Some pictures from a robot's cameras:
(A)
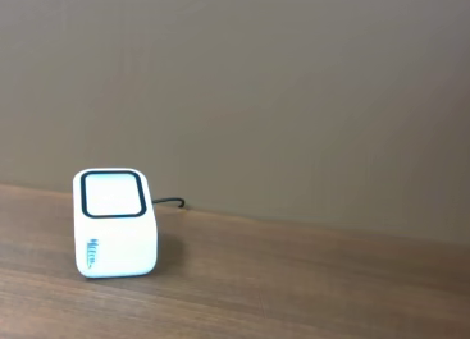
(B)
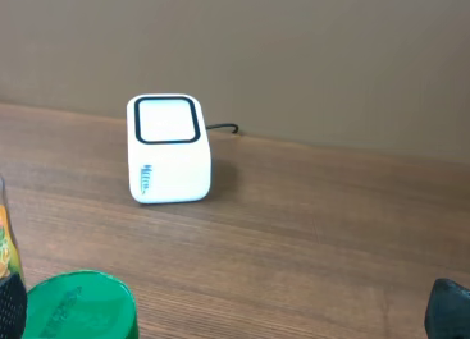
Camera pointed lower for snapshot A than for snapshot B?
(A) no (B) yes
A

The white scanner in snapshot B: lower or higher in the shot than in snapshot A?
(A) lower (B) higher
B

